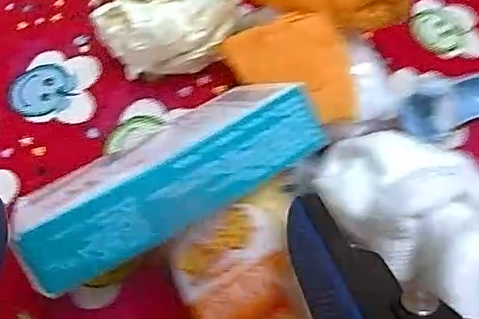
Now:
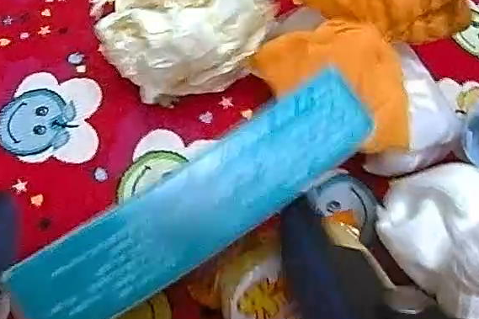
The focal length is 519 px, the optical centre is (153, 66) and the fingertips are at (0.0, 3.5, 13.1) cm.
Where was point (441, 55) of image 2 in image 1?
[396, 48]
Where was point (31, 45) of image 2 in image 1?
[44, 29]
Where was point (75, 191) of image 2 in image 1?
[71, 145]
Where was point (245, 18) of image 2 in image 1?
[212, 12]
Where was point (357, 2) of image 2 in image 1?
out of view
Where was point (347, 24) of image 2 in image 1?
[298, 16]
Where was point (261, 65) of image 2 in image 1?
[228, 52]
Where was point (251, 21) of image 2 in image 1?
[217, 15]
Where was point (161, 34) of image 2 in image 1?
[140, 23]
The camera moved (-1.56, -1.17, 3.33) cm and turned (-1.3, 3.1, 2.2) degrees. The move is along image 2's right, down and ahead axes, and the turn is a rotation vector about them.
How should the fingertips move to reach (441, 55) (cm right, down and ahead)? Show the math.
Match in image 1: (396, 48)
Lens distortion: too large to triangulate
Depth by eye: about 18.0 cm
Right of the camera: about 11.2 cm
Down from the camera: about -0.4 cm
From the fingertips = (right, down, depth) - fingertips = (11.2, -0.4, 18.0) - (0.0, 3.5, 13.1) = (11.2, -3.9, 4.9) cm
Between the fingers? no
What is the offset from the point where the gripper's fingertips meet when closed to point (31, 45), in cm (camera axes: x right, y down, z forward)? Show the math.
Match in image 1: (44, 29)
Lens distortion: small
With the camera's turn undone = (44, 29) rotated by (1.3, -3.1, -2.2) degrees = (12, 21)
Shift in y = 21 - 45 = -24 px
Pixels from centre = 21 - 66 = -45 px
Depth = (focal length * move down - pixels from centre * move ahead) / shift = (519 * (-1.17) - (-45) * 3.33) / (-24) = (-607.23 - (-149.85)) / (-24) = -457.38 / (-24) = 19.1 cm
Right of the camera = (x - centre x) * depth / focal length = (31 - 153) * 19.1 / 519 = -4.5 cm
Down from the camera = (y - centre y) * depth / focal length = (45 - 66) * 19.1 / 519 = -0.8 cm
From the fingertips = (right, down, depth) - fingertips = (-4.5, -0.8, 19.1) - (0.0, 3.5, 13.1) = (-4.5, -4.3, 6.0) cm
Between the fingers? no
